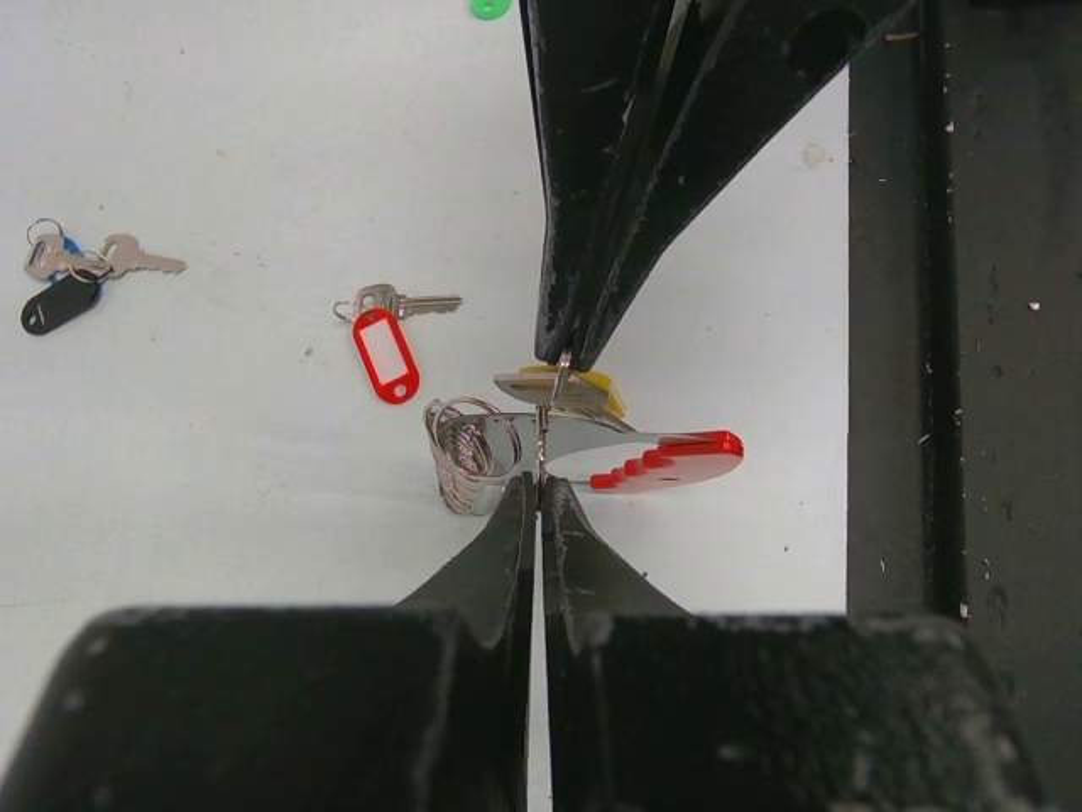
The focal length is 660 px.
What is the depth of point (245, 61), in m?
0.37
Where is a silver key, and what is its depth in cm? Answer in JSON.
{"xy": [122, 252], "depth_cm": 35.0}
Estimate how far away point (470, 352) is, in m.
0.31
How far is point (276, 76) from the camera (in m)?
0.36
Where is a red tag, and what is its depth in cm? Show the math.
Position in the image: (377, 334)
Endpoints: (368, 310), (405, 401)
Span in pixels = sqrt((405 - 368)^2 + (401 - 310)^2) = 98 px
True span ≈ 4.8 cm
Depth = focal length * true span / span in pixels = 660 * 4.8 / 98 = 32.3 cm
